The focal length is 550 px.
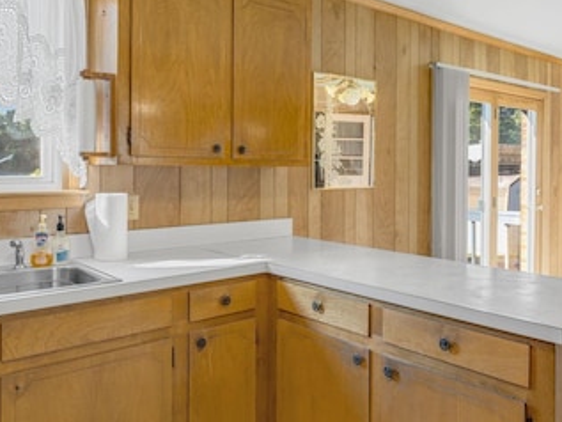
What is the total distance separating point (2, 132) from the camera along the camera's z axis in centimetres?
233

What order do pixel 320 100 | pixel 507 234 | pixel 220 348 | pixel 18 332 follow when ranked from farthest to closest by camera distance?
1. pixel 507 234
2. pixel 320 100
3. pixel 220 348
4. pixel 18 332

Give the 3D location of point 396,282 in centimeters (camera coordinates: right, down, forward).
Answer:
(38, 23, 181)

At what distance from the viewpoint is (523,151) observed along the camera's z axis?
4.93m

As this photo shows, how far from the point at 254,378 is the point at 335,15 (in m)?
2.12

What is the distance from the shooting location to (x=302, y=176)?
3.16 metres

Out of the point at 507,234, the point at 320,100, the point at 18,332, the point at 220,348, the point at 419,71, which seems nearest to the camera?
the point at 18,332

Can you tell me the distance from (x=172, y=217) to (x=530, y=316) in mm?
1703

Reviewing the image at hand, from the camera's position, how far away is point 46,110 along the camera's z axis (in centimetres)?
216

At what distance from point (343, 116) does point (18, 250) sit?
1.90 metres

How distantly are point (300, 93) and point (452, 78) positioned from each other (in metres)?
1.66

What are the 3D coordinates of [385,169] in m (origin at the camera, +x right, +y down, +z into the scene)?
(0.70, -0.28, 3.61)

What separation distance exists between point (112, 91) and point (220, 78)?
46cm

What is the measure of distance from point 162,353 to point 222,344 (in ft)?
0.78

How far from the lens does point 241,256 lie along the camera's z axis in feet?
7.86

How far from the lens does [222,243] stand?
9.10 ft

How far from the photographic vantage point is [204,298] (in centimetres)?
210

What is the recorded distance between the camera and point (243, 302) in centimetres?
220

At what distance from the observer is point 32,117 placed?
7.01ft

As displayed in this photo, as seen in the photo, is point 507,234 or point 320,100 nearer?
point 320,100

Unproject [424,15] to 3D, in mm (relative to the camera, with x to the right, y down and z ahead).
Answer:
(998, -1355, 3678)

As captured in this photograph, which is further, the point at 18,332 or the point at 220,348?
the point at 220,348

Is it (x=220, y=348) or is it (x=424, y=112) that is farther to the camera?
(x=424, y=112)
